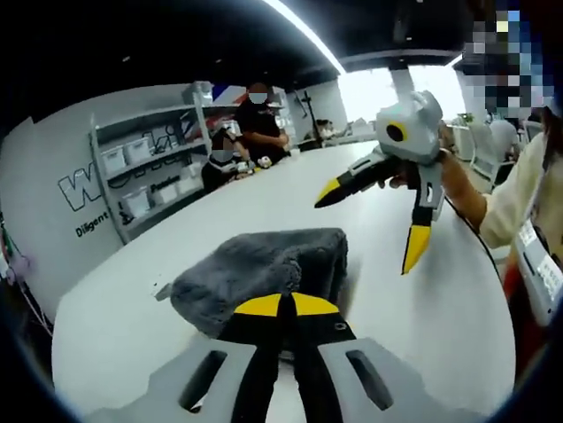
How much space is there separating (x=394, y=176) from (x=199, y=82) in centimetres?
295.2

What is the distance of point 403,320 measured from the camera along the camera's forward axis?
14.0cm

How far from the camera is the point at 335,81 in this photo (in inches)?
183.52

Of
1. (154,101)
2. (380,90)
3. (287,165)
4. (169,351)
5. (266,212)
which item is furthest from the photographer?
(380,90)

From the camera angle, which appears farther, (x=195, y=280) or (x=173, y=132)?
(x=173, y=132)

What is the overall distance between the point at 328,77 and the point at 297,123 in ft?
6.14

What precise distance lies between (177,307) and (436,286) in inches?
11.85

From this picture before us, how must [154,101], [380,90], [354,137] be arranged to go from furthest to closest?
[380,90] → [354,137] → [154,101]

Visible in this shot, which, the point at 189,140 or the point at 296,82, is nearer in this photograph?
the point at 189,140

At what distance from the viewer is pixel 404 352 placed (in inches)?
4.23

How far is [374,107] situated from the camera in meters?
4.45

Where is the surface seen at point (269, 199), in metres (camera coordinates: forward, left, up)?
(0.658, 0.042, 0.043)

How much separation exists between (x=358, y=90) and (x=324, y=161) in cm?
517.8

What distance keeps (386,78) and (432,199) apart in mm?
5993

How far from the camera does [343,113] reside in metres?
5.04

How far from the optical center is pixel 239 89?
3636 millimetres

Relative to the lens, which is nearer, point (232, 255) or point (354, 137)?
point (232, 255)

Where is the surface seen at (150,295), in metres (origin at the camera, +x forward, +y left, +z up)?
(0.291, 0.274, -0.174)

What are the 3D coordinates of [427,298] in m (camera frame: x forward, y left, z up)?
(0.148, -0.165, -0.099)

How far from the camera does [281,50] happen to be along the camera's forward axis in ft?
8.82

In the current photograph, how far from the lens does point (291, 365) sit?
0.14 m

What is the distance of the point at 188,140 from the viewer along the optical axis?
2.63 metres

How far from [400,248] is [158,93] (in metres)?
3.38
